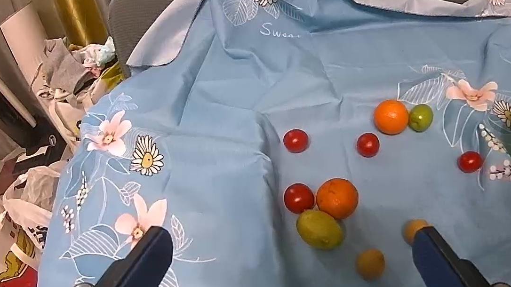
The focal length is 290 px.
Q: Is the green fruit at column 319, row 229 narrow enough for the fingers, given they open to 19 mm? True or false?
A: False
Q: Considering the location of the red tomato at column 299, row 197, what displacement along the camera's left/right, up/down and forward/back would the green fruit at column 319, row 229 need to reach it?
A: 19 mm to the left, 24 mm up and 34 mm forward
